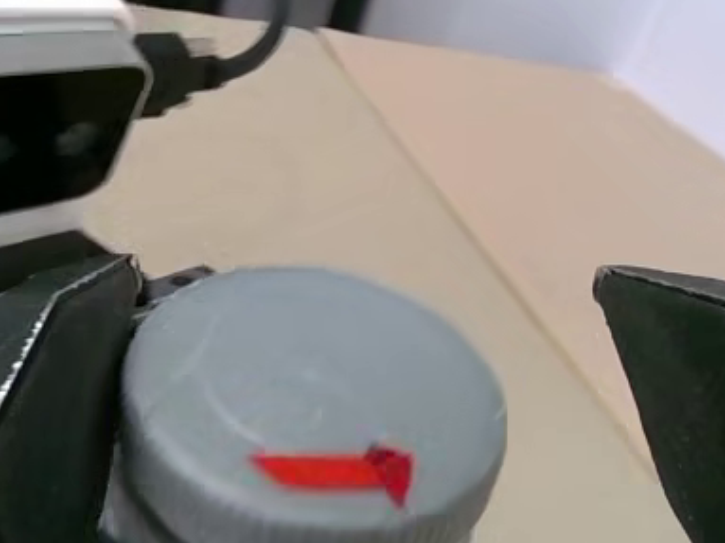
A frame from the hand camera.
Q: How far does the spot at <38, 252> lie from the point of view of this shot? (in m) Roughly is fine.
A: 0.16
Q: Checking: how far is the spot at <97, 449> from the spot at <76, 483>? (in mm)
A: 6
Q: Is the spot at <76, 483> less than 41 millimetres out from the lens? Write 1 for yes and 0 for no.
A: 0
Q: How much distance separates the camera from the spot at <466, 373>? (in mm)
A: 95
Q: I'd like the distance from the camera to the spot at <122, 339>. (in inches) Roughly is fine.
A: 3
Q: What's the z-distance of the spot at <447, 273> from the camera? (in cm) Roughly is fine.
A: 43
